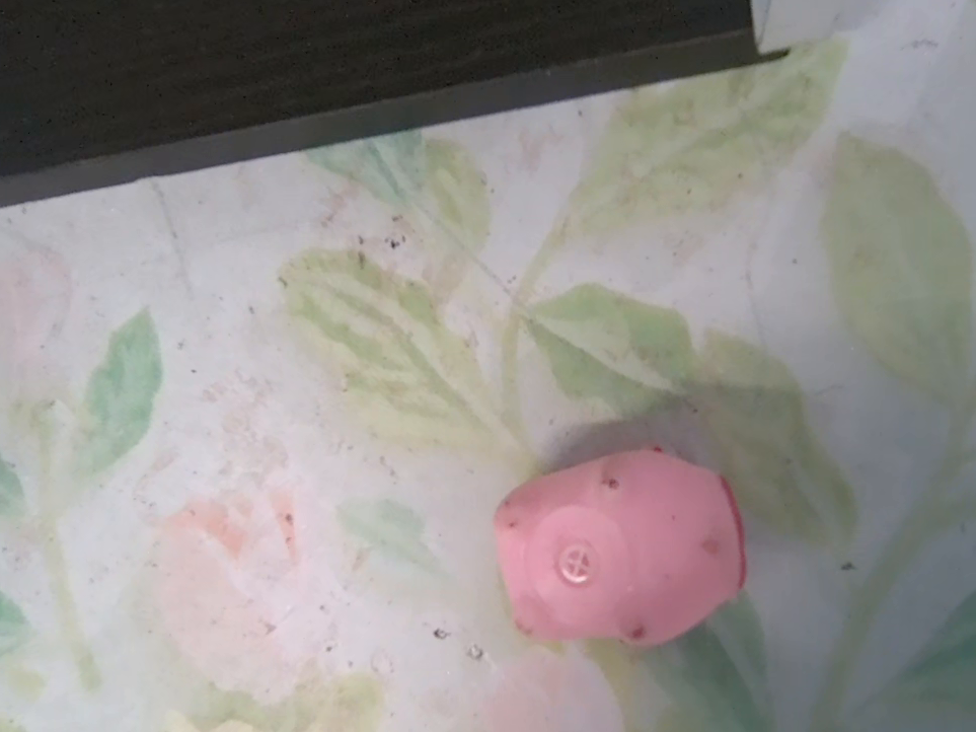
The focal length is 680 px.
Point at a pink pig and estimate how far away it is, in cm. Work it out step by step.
Position in the image: (620, 551)
Edge pixels: (504, 582), (740, 523)
Size in the image = √((740 - 504)² + (582 - 523)²) = 243 px
True size ≈ 4.2 cm
Distance from the camera = focal length · true size / size in the image = 680 · 4.2 / 243 = 11.8 cm
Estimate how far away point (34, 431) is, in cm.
16.1
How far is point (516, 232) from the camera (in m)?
0.14
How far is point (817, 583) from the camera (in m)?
0.14
